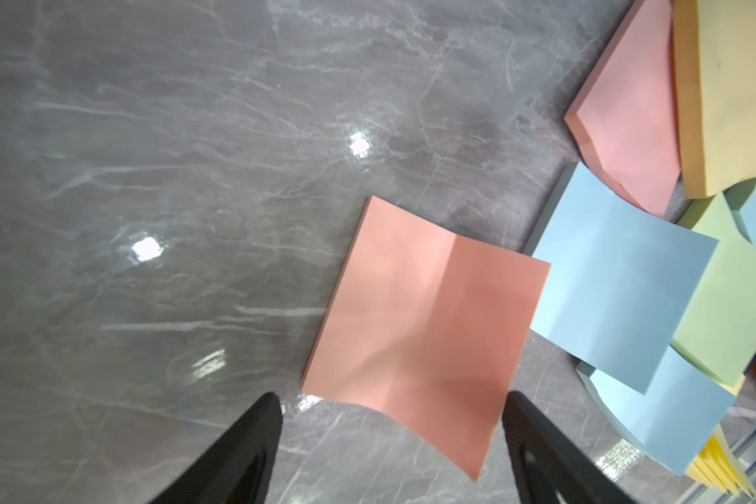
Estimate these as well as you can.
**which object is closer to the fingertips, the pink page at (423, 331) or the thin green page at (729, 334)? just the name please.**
pink page

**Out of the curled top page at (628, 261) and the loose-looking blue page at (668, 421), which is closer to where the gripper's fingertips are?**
curled top page

